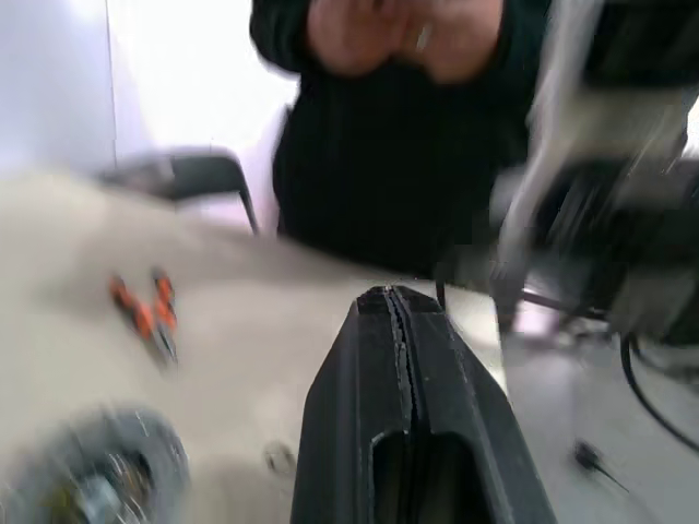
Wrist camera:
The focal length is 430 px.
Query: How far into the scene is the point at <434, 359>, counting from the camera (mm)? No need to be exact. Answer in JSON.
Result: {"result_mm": 68}
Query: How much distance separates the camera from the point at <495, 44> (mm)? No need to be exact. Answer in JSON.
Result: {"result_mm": 388}
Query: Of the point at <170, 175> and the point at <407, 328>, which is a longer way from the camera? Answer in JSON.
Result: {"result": "point at <170, 175>"}
